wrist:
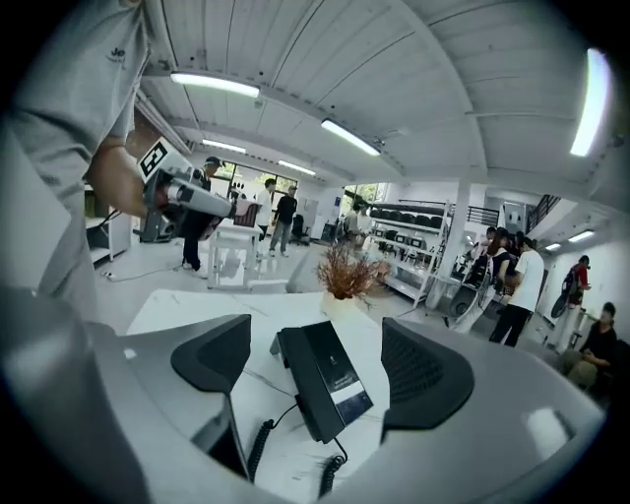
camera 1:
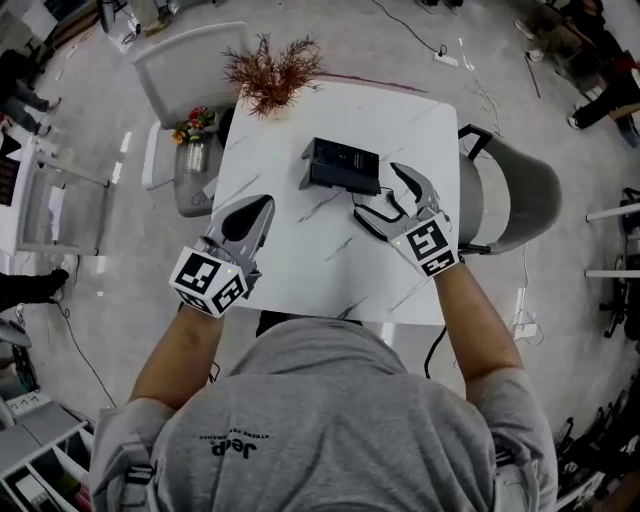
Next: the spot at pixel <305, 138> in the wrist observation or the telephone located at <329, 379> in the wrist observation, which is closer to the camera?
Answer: telephone located at <329, 379> in the wrist observation
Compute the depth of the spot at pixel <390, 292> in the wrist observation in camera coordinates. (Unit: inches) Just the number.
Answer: 107.1
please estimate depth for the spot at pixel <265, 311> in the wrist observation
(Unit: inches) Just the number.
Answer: 16.4
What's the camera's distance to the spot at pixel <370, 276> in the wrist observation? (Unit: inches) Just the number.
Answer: 15.7
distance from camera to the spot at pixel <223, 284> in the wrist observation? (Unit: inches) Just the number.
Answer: 69.2
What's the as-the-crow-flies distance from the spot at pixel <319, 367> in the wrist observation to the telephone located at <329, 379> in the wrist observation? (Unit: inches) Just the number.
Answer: 1.0
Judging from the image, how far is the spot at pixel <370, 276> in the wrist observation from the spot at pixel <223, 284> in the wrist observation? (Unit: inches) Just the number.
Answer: 77.5
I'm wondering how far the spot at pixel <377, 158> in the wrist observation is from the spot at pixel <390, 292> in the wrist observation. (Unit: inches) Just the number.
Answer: 112.2
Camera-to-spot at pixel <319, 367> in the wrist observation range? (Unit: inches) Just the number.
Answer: 8.1
